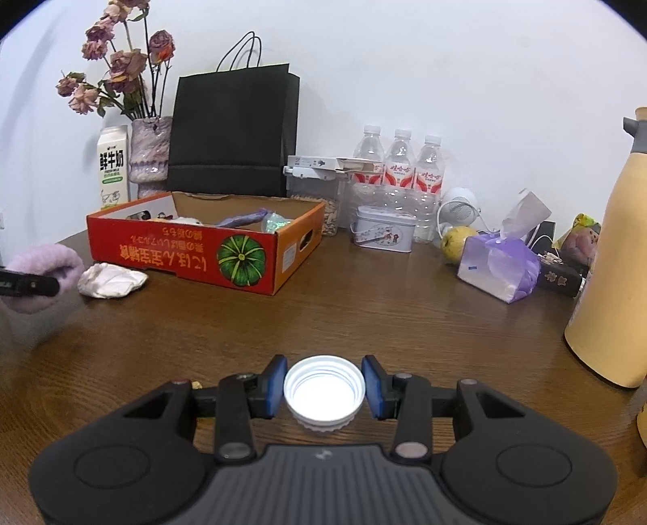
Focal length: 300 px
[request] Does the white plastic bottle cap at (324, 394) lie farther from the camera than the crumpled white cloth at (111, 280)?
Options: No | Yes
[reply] No
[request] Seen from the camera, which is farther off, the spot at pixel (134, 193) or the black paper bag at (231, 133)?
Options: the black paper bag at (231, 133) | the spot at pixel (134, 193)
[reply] the spot at pixel (134, 193)
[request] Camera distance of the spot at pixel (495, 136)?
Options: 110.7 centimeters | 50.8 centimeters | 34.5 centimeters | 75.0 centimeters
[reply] 50.8 centimeters
